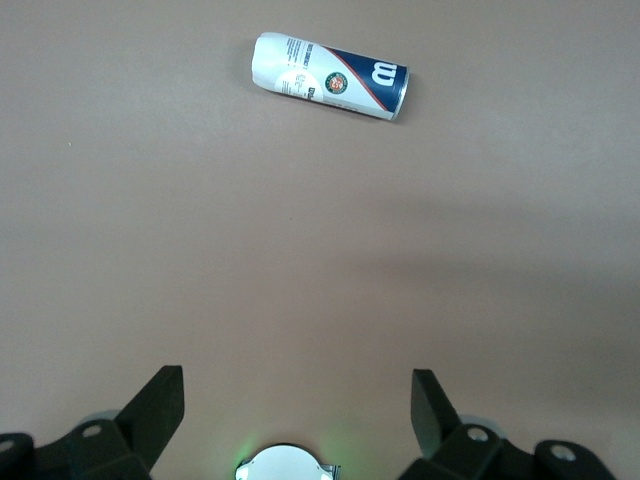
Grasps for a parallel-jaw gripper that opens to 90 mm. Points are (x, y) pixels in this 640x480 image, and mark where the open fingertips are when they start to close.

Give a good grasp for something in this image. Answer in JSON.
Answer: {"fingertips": [[322, 109], [336, 43]]}

